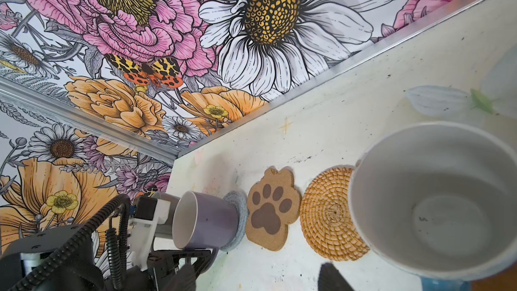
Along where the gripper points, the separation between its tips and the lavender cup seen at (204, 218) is 8 inches.
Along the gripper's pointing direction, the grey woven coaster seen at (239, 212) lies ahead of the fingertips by 10 inches.
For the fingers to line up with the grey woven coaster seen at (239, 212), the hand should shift 1 inch to the left.
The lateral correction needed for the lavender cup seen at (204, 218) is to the left.
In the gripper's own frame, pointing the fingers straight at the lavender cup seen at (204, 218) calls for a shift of 3 inches to the left and 6 inches down.
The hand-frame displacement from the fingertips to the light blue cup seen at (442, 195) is 6 inches to the right, 1 inch down and 3 inches forward.
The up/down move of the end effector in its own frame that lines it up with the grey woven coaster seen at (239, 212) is 7 inches down.
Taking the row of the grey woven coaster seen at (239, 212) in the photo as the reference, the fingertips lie below it.
